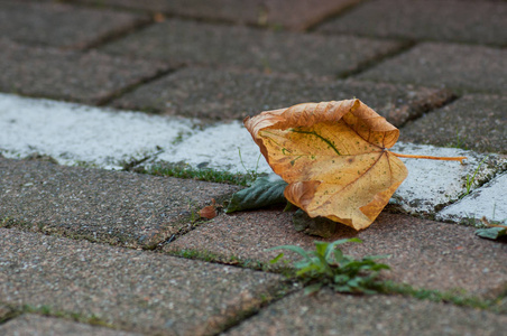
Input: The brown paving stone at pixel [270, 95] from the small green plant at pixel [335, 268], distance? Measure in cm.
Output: 25 cm
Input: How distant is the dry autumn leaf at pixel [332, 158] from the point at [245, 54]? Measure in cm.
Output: 31 cm
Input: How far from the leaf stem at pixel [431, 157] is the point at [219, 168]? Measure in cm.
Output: 13 cm
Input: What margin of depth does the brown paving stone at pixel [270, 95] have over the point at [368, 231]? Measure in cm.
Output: 20 cm
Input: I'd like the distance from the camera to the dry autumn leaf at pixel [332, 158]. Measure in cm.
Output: 50 cm
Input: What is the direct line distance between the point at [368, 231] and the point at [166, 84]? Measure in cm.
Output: 28 cm
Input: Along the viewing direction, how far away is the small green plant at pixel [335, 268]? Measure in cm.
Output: 45 cm
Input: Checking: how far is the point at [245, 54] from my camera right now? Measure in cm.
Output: 80 cm
